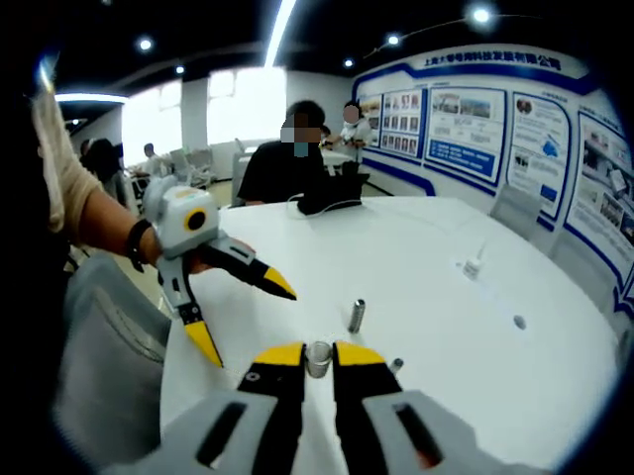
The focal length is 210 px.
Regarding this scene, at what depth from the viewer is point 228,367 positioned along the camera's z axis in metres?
0.208

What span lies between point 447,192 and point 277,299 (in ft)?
8.548

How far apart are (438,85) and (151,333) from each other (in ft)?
10.466

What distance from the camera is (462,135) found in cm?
171.0

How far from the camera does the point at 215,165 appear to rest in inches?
152.62

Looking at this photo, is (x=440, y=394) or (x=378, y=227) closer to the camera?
(x=440, y=394)

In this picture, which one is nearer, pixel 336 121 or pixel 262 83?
pixel 262 83

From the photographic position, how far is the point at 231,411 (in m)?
0.044

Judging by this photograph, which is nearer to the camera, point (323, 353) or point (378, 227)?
point (323, 353)

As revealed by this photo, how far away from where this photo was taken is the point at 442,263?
0.418 meters

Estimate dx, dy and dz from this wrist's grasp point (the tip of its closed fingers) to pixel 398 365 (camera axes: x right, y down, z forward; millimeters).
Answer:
(72, 56, 43)

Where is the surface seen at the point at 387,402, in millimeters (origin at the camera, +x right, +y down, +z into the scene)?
(21, 50, 49)

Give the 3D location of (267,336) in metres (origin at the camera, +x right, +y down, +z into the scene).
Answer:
(-0.071, 0.125, 0.257)

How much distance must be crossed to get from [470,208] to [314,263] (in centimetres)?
89.3

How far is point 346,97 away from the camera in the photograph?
388.4cm

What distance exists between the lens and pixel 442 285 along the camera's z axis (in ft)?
1.166

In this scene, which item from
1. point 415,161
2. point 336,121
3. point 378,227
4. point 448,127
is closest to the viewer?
point 378,227

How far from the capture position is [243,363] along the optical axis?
217 millimetres

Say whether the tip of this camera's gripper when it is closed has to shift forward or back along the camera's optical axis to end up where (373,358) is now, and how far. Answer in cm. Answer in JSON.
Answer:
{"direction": "back", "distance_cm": 4.4}

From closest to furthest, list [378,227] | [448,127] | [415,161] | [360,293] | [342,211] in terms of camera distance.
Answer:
[360,293]
[378,227]
[342,211]
[448,127]
[415,161]

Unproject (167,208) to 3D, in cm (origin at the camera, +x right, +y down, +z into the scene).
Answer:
(-14.6, -3.5, 15.8)

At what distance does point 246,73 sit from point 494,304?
5.013m

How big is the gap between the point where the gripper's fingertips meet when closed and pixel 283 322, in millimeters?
174

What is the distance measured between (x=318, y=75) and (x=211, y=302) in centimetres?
498.9

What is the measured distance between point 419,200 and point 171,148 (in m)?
4.819

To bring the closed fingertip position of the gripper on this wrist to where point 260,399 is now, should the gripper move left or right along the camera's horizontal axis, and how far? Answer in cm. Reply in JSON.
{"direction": "left", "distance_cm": 2.3}

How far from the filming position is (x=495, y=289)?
333 mm
